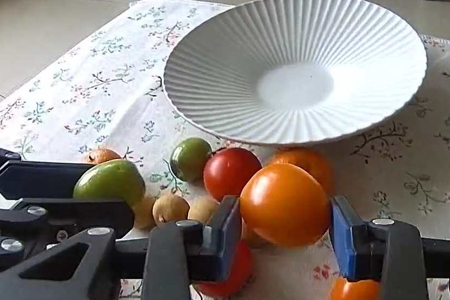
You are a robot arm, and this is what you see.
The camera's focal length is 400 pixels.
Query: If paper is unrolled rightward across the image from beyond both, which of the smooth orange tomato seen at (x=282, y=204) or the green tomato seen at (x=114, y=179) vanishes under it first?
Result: the green tomato
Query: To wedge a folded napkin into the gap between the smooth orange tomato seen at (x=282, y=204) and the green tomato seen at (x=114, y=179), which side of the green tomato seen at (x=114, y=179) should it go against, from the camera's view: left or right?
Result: right
